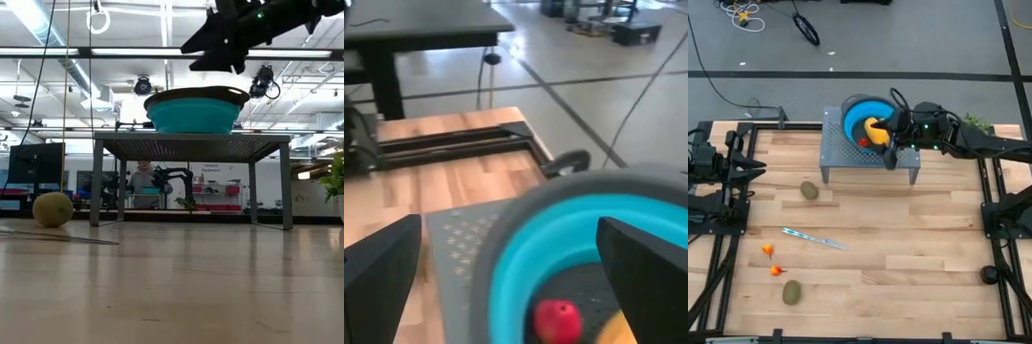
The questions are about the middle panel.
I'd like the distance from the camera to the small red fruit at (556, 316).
197 mm.

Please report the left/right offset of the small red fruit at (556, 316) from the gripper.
Right 35 mm.

